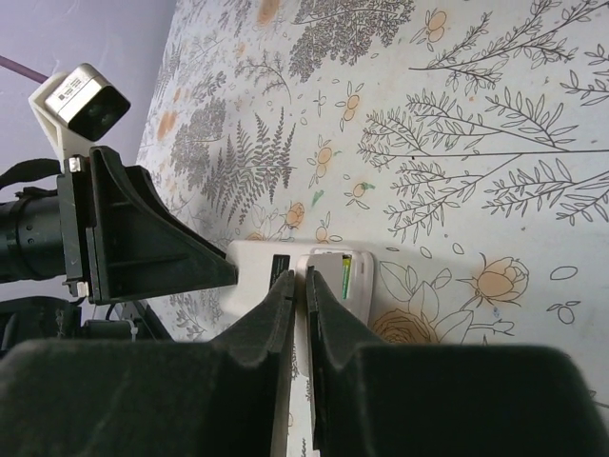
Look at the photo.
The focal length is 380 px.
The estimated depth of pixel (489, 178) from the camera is 15.2 cm.
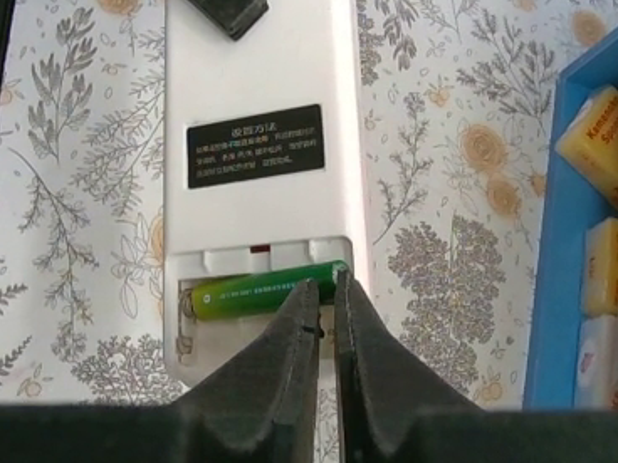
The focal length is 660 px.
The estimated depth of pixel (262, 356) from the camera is 9.9 cm.
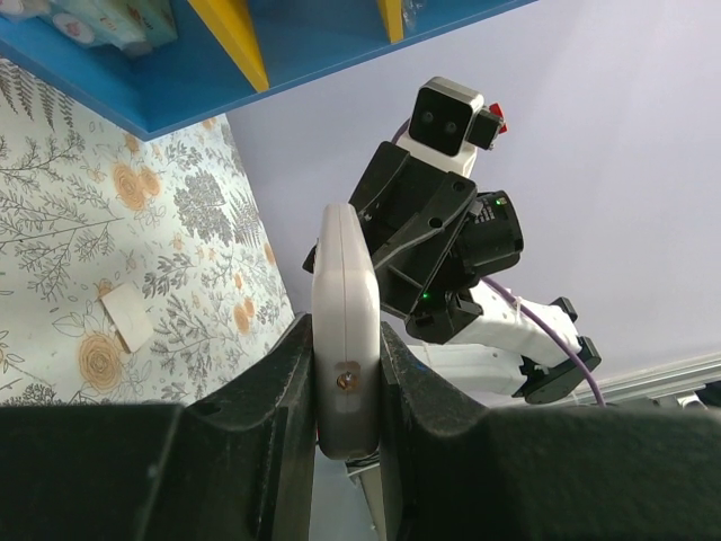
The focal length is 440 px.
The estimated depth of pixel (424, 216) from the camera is 26.9 cm.
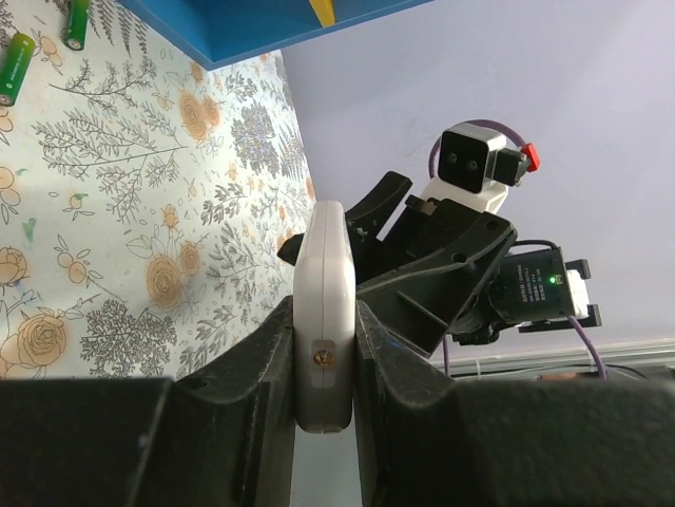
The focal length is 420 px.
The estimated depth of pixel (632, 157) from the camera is 69.4 cm.
